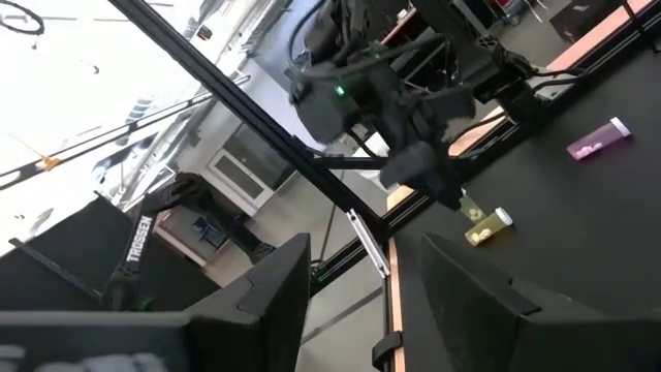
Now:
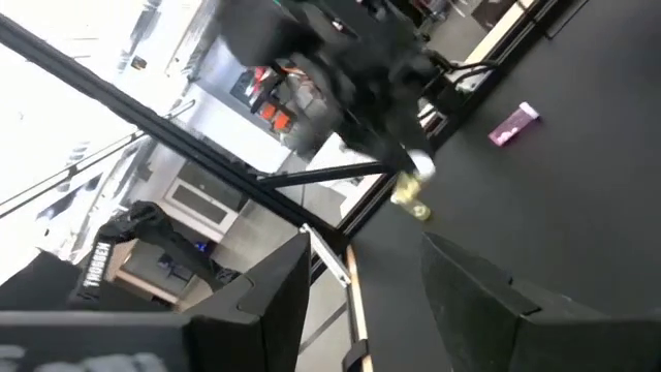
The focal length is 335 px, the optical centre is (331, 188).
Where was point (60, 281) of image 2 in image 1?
[110, 226]
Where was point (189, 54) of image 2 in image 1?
[252, 29]
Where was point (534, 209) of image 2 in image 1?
[612, 230]
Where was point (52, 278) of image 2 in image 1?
[103, 222]
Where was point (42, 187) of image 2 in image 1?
[104, 139]
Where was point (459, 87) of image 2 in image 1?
[537, 94]
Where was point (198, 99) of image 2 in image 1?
[254, 75]
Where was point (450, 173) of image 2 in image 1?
[517, 180]
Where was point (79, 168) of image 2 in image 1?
[138, 125]
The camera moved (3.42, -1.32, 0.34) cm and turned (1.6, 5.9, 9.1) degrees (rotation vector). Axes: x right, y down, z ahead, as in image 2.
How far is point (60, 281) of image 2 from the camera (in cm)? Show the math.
Match in image 1: (110, 226)
Lens distortion: small
Corrected for the turn = (110, 226) rotated by (-1.6, -5.9, -9.1) degrees = (66, 279)
Parallax in x = 66 − 60 = 6 px, too small to triangulate
Depth by eye ≈ 187.5 cm
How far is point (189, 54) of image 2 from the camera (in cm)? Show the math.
Match in image 1: (252, 29)
Lens distortion: small
Corrected for the turn = (252, 29) rotated by (-1.6, -5.9, -9.1) degrees = (192, 53)
Parallax in x = 192 − 189 = 3 px, too small to triangulate
Depth by eye ≈ 424.1 cm
